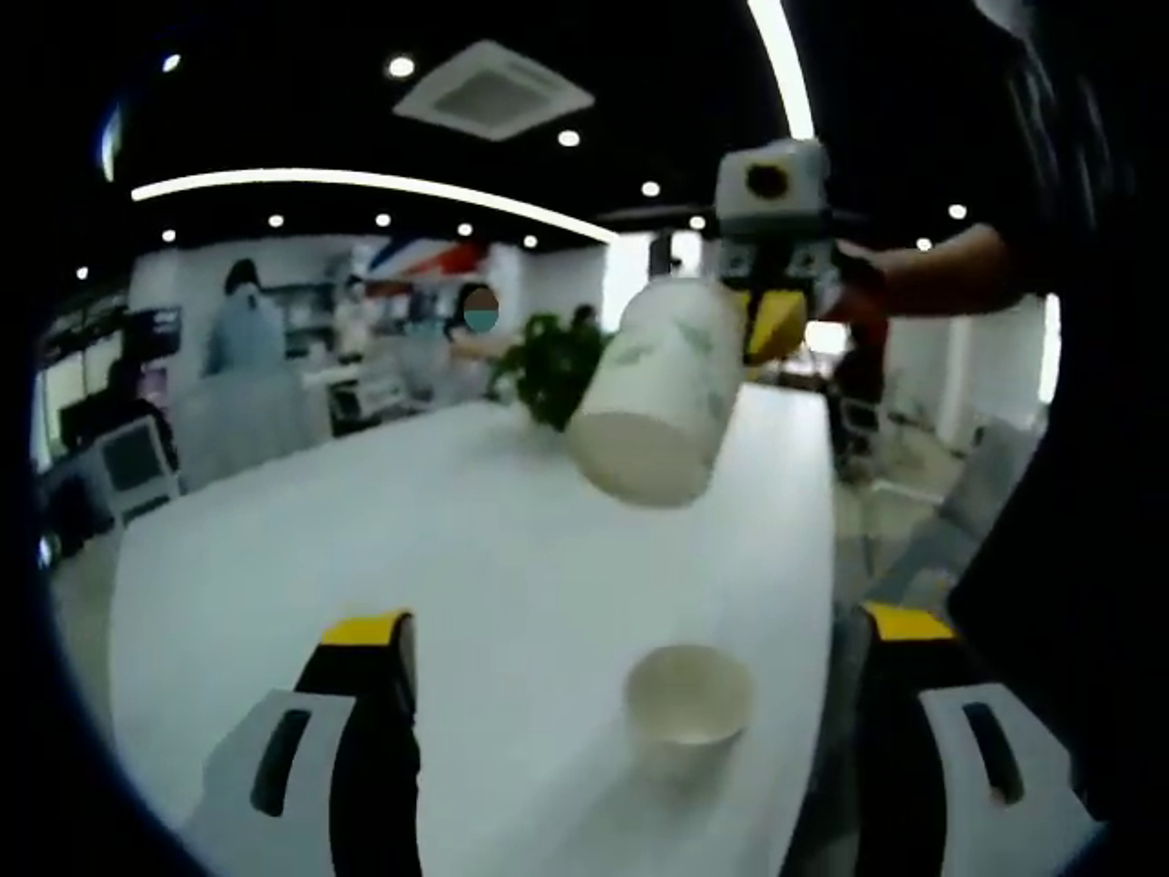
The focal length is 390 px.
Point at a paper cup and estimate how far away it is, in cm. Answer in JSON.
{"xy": [647, 428], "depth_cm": 12.5}
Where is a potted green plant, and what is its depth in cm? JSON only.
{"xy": [550, 366], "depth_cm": 76.1}
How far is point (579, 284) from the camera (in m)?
5.658
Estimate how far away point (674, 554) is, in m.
0.489
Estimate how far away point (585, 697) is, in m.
0.276
